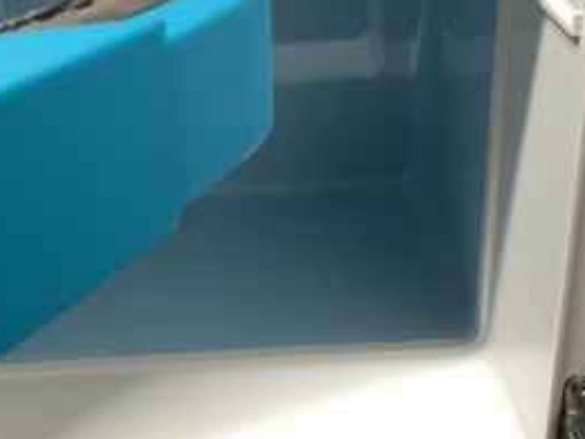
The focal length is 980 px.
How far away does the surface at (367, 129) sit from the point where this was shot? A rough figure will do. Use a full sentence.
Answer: Relative to the camera, the surface at (367, 129) sits at a depth of 48 centimetres.
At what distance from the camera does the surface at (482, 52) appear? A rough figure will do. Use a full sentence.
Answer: In camera coordinates, the surface at (482, 52) has a depth of 35 centimetres.
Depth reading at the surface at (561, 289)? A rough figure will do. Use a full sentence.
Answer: From where the picture was taken, the surface at (561, 289) is about 29 centimetres away.
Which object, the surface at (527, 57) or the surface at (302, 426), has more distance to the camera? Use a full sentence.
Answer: For the surface at (527, 57) versus the surface at (302, 426), the deeper object is the surface at (302, 426).
